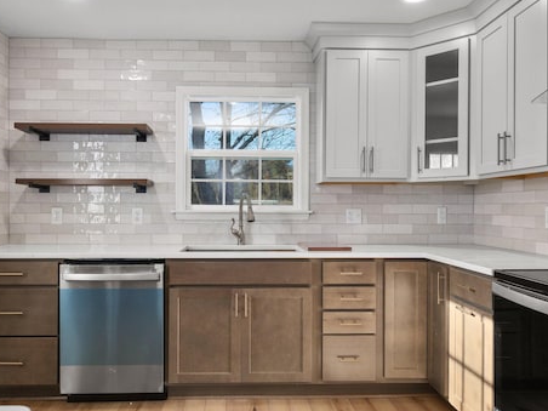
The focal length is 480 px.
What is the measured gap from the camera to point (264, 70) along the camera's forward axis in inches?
146

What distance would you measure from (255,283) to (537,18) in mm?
2134

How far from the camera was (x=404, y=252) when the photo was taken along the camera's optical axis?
3.11 meters

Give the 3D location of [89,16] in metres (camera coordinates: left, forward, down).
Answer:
(1.26, 3.18, -1.29)

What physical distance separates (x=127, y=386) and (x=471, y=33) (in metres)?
3.14

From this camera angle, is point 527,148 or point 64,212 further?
point 64,212

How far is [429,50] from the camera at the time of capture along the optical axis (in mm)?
3351

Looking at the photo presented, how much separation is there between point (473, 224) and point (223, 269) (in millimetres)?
2024

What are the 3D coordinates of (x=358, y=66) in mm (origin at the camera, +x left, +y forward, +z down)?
(-596, 3412, -990)

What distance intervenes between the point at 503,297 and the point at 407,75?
191 cm

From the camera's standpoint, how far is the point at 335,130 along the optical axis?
3417mm

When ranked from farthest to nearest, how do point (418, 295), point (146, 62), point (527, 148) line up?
point (146, 62), point (418, 295), point (527, 148)

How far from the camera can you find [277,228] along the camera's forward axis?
3712mm

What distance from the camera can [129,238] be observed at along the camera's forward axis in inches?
142

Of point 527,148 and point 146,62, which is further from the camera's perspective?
point 146,62

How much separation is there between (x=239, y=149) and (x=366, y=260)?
4.48ft

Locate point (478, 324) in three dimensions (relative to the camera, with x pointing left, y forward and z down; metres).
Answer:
(-1.03, 2.45, 0.60)

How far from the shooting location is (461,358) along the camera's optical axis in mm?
2631

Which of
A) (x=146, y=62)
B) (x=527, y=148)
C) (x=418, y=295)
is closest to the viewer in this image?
(x=527, y=148)

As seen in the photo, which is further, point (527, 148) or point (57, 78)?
point (57, 78)

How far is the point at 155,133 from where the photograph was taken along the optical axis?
11.9ft

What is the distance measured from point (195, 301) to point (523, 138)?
6.91 ft

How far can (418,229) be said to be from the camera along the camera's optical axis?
3.76m
